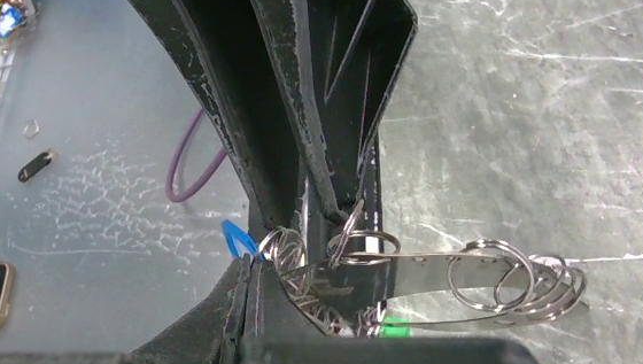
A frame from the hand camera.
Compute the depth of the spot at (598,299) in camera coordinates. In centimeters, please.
35.9 centimeters
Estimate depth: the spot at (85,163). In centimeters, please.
54.3 centimeters
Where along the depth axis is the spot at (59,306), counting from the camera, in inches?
18.5 inches
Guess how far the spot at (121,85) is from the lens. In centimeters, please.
58.2 centimeters
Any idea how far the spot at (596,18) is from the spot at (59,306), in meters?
0.564 meters
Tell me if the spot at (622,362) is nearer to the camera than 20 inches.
yes
